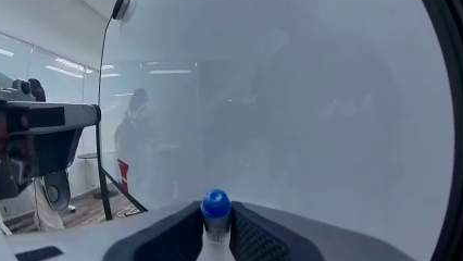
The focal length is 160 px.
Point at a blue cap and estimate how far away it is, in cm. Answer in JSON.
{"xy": [215, 204], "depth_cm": 9.2}
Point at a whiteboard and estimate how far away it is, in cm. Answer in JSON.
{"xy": [275, 70], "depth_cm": 14.0}
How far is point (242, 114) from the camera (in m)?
0.167
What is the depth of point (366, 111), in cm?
9.1
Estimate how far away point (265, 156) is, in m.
0.149
